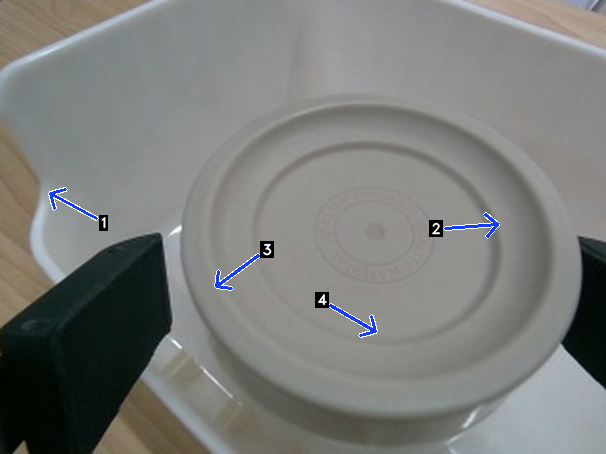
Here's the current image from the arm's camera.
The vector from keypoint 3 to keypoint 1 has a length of 9.2 cm.
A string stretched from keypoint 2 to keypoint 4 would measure 3.6 cm.
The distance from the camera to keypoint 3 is 7.5 cm.
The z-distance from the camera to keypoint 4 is 7.4 cm.
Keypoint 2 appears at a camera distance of 8.6 cm.
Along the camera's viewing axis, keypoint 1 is 13.6 cm out.
